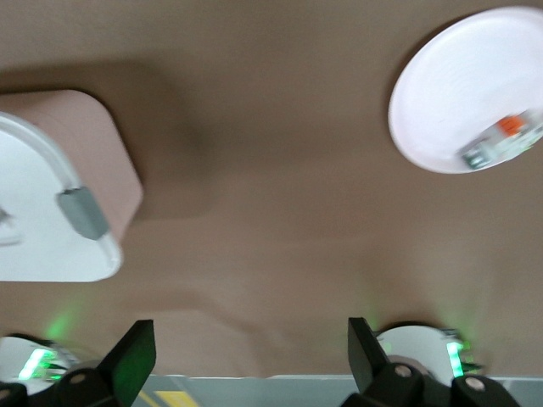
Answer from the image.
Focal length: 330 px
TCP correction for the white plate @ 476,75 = right 9.4 inches; up 7.1 inches
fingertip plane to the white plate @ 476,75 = 8.6 inches
